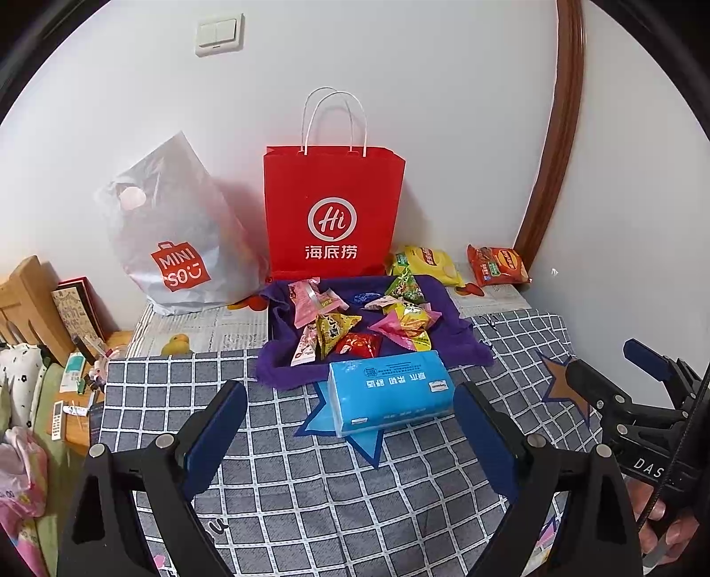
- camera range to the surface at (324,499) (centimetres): 25.5
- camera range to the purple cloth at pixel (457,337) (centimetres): 45.2
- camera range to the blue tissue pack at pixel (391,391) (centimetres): 31.7
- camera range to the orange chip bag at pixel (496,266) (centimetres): 62.7
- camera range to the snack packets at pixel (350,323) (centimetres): 43.2
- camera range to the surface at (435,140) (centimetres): 47.8
